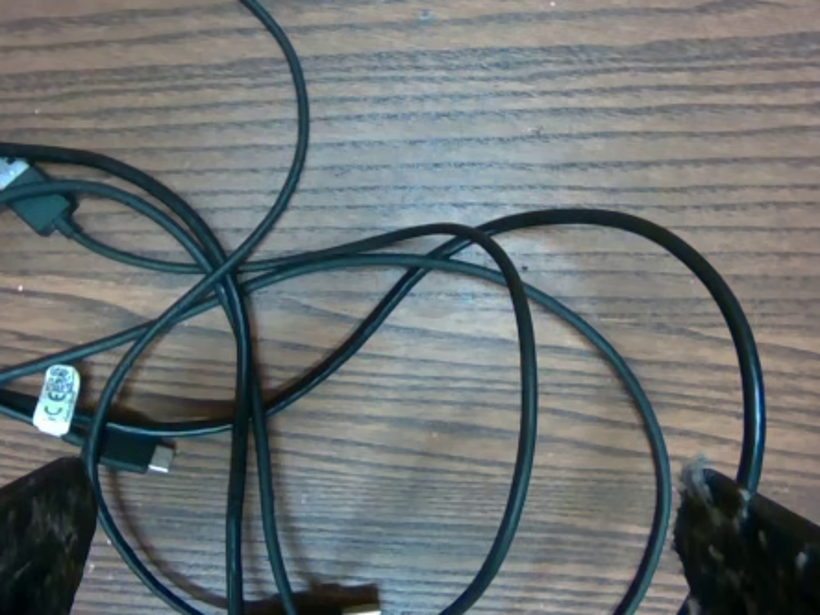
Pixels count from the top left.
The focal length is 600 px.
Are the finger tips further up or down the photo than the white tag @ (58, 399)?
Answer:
Down
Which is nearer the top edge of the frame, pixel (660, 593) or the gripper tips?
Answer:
The gripper tips
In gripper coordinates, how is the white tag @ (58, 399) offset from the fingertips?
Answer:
Left 102 mm / down 41 mm / forward 79 mm
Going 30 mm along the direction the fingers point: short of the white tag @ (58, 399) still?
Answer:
Yes
